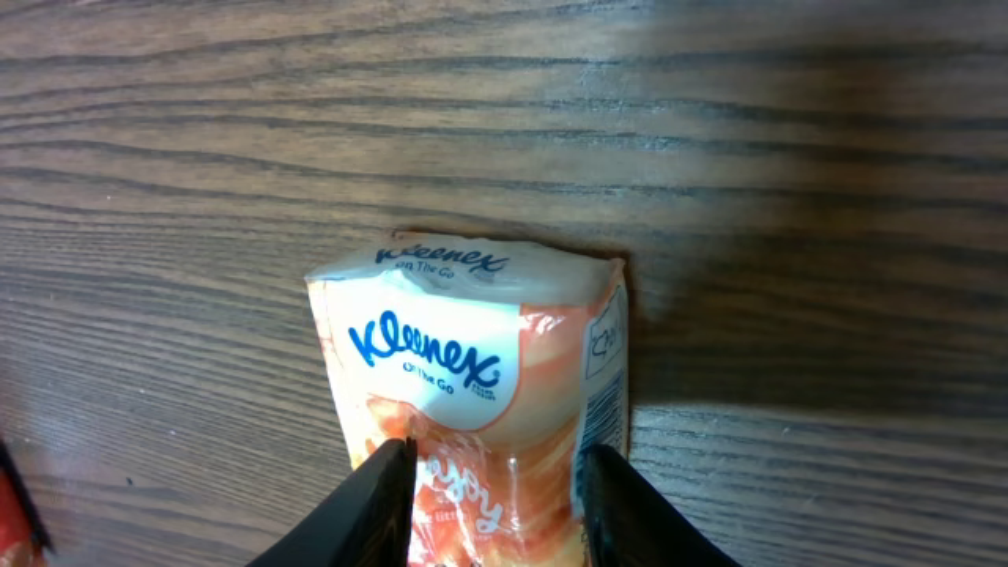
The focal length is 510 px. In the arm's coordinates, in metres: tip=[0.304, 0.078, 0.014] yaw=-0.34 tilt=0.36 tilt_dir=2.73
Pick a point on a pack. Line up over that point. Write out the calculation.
Pack: at (471, 355)
Where the gripper would land: (498, 469)
Error right in the image ≈ -0.003 m
Error up in the image ≈ 0.027 m
Image right, in the arm's axes = (cos(yaw), sin(yaw)) = (cos(-0.34), sin(-0.34)) = (0.943, -0.333)
Image up, in the arm's axes = (-sin(yaw), cos(yaw)) = (0.333, 0.943)
Move = error right × image right + error up × image up = -0.003 × (0.943, -0.333) + 0.027 × (0.333, 0.943) = (0.006, 0.026) m
Goal = tip + move = (0.304, 0.078) + (0.006, 0.026) = (0.310, 0.104) m
Distance to move = √(0.006² + 0.026²) = 0.027 m
Lined up already (within 0.02 m)? 0.027 ≥ 0.02, so no
